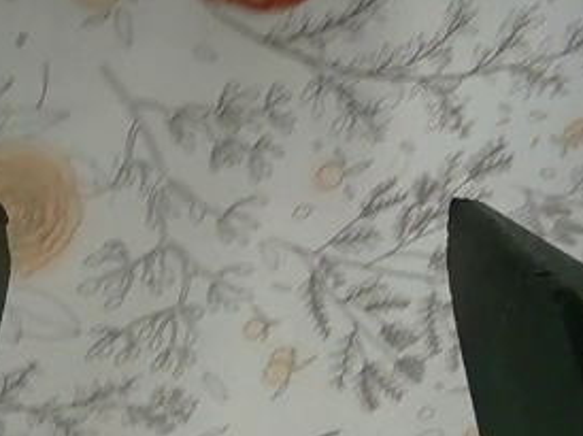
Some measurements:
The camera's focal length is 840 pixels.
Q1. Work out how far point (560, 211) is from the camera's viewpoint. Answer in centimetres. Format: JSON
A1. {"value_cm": 30.9}

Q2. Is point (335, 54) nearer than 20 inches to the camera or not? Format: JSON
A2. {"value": true}

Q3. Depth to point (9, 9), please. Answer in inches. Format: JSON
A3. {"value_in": 7.8}

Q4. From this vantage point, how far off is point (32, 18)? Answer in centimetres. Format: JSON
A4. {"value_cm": 20.2}

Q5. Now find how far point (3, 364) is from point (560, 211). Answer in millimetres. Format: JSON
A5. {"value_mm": 197}

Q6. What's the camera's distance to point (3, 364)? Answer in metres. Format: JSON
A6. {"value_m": 0.239}

